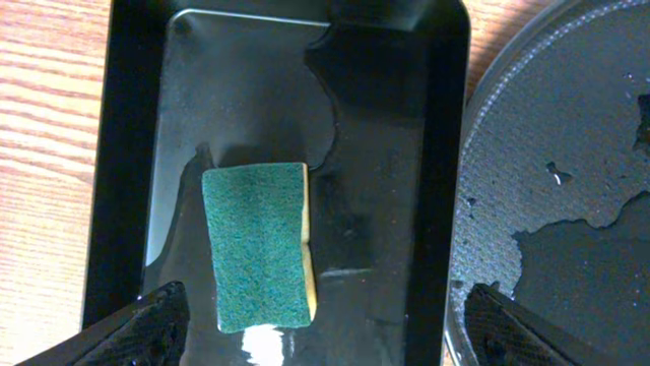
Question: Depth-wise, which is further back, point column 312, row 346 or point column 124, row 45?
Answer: Point column 312, row 346 is further.

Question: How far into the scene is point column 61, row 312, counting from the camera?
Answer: About 20.5 centimetres.

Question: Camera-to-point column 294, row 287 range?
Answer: I'd estimate 17.5 centimetres.

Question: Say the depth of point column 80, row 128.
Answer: Maybe 20.7 centimetres.

